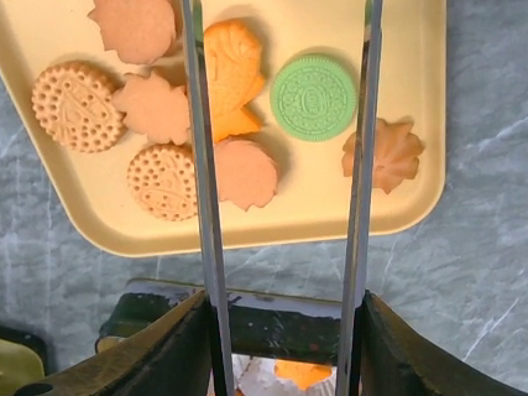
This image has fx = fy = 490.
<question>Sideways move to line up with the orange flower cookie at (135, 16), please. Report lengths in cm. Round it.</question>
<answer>left by 7 cm</answer>
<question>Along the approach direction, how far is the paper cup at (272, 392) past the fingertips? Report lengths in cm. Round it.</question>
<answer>7 cm</answer>
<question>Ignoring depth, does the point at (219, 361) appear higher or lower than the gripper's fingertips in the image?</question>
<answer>lower</answer>
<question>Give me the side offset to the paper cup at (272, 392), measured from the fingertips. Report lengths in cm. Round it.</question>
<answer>left by 2 cm</answer>
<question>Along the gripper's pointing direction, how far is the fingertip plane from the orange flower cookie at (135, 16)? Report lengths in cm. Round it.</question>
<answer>14 cm</answer>
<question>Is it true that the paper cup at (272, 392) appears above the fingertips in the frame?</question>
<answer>no</answer>
